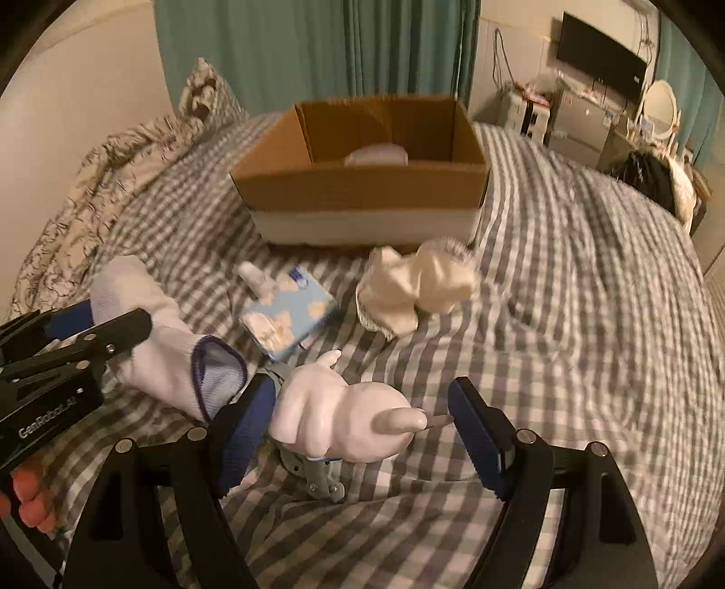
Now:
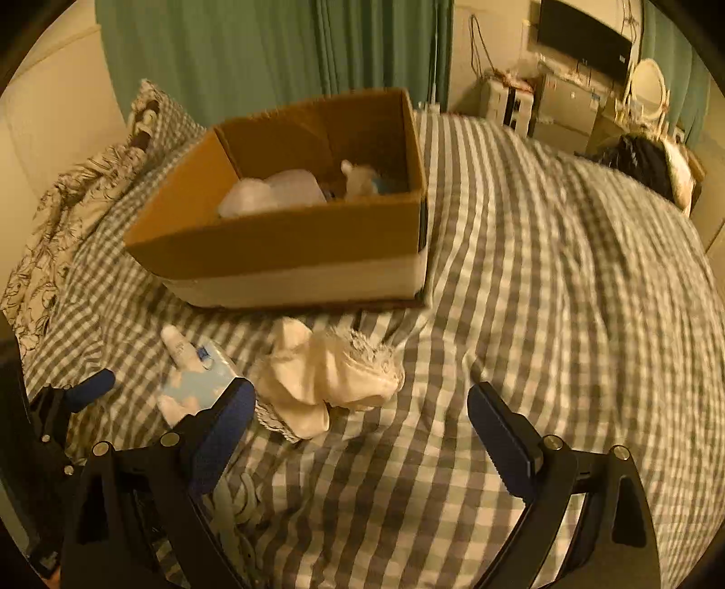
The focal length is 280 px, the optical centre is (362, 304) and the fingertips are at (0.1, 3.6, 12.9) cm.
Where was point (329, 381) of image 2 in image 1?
[435, 274]
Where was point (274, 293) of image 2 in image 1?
[359, 232]
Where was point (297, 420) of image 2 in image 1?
[395, 319]
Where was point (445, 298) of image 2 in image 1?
[486, 253]
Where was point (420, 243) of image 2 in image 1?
[481, 201]
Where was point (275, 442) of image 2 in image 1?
[363, 348]
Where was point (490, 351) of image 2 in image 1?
[520, 292]
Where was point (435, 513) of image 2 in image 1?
[502, 386]
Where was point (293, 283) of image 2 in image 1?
[377, 224]
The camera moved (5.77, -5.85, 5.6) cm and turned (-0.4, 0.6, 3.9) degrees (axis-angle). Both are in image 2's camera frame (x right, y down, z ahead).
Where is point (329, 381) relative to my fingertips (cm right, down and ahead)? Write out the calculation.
Same point in image 1: (435, 274)
Lens distortion: small
Corrected for the turn = (435, 274) rotated by (0.4, -0.6, -3.9) degrees = (430, 267)
Parallax in y = 267 - 381 = -114 px
Pixels from centre = 267 - 304 = -37 px
Depth = (focal length * move down - pixels from centre * move ahead) / parallax = (280 * (-5.85) - (-37) * 5.6) / (-114) = (-1638 - (-207.2)) / (-114) = -1430.8 / (-114) = 12.6 cm
Right of the camera = (x - centre x) * depth / focal length = (329 - 362) * 12.6 / 280 = -1.5 cm
Down from the camera = (y - centre y) * depth / focal length = (381 - 304) * 12.6 / 280 = 3.5 cm
From the fingertips = (right, down, depth) - fingertips = (-1.5, 3.5, 12.6) - (0.1, 3.6, 12.9) = (-1.6, -0.1, -0.3) cm
Between the fingers? yes
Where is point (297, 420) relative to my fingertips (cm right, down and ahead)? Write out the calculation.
Same point in image 1: (395, 319)
Lens distortion: too large to triangulate
Depth ~ 14.3 cm
Right of the camera ~ -3.6 cm
Down from the camera ~ 6.5 cm
From the fingertips = (right, down, depth) - fingertips = (-3.6, 6.5, 14.3) - (0.1, 3.6, 12.9) = (-3.7, 2.9, 1.4) cm
Between the fingers? no
